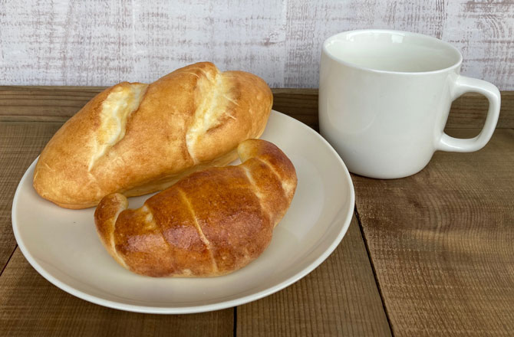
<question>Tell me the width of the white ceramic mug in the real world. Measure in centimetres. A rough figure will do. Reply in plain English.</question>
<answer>To grasp the white ceramic mug, the gripper must open about 11 cm.</answer>
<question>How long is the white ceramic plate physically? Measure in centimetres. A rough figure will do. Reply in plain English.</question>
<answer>Along its longest axis, the white ceramic plate measures 17 cm.</answer>
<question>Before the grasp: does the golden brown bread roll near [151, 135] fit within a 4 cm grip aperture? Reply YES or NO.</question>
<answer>NO.</answer>
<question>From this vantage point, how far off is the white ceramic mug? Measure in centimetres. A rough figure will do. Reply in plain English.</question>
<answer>The picture puts the white ceramic mug at a depth of 42 cm.</answer>
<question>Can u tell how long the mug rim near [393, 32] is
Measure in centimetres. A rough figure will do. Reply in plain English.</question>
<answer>Judging from the image, the mug rim near [393, 32] is about 9 cm long.</answer>
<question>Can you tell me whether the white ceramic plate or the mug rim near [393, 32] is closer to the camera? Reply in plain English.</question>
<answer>In the comparison between the white ceramic plate and the mug rim near [393, 32], the closer to the camera is the white ceramic plate.</answer>
